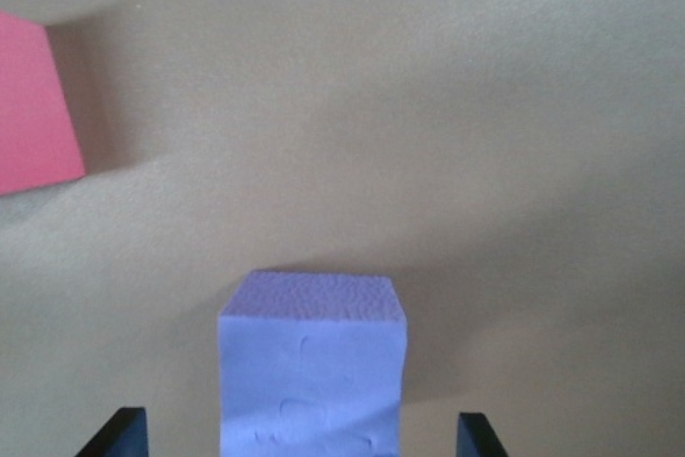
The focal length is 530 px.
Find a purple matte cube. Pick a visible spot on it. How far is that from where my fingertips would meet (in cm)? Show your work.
Where the fingertips would meet: pixel (302, 439), depth ≈ 16.4 cm
Purple matte cube: pixel (311, 385), depth ≈ 16.6 cm
Forward = object depth − fingertip depth = 16.6 − 16.4 = 0.2 cm
Right of the fingertips ≈ 0.3 cm
Down from the fingertips ≈ -1.6 cm
Total distance = √(forward² + right² + down²) = √(0.2² + 0.3² + (-1.6)²) = 1.6 cm
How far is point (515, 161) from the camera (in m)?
0.212
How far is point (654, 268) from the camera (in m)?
0.220
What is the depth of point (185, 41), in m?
0.203
